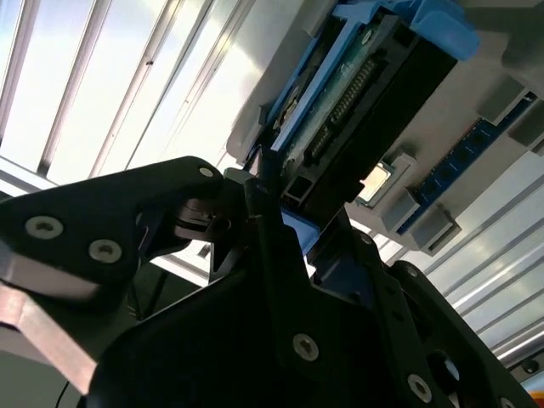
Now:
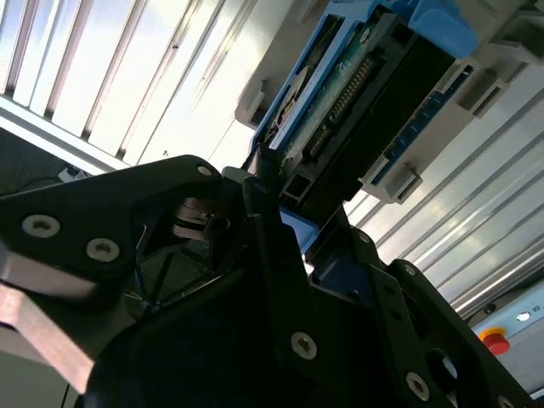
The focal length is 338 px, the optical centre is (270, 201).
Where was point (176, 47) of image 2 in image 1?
[151, 62]
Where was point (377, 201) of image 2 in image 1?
[401, 247]
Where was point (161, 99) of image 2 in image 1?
[135, 127]
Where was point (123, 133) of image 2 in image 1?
[89, 166]
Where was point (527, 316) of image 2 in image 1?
out of view
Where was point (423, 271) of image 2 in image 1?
hidden
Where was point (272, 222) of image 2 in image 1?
on the gripper
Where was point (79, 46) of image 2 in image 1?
[26, 60]
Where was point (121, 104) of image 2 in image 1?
[84, 133]
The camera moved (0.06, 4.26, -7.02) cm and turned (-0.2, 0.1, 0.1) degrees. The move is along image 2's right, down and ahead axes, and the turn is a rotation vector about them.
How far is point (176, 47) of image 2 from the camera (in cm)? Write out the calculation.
Same point in image 1: (151, 62)
Lens distortion: small
With the camera's turn undone = (151, 62) rotated by (0.2, -0.1, -0.1) degrees = (150, 61)
Shift in x = 150 - 176 = -26 px
Pixels from centre = 150 - 270 = -120 px
Depth = (focal length * move right - pixels from centre * move ahead) / shift = (338 * 0.06 - (-120) * (-7.02)) / (-26) = (20.28 - 842.4) / (-26) = -822.12 / (-26) = 31.6 cm
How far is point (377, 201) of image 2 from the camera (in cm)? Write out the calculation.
Same point in image 1: (401, 247)
Lens distortion: small
With the camera's turn undone = (401, 247) rotated by (0.2, -0.1, -0.1) degrees = (400, 246)
Shift in y = 246 - 201 = 45 px
Pixels from centre = 246 - 201 = 45 px
Depth = (focal length * move down - pixels from centre * move ahead) / shift = (338 * 4.26 - 45 * (-7.02)) / 45 = (1439.88 - (-315.9)) / 45 = 1755.78 / 45 = 39.0 cm
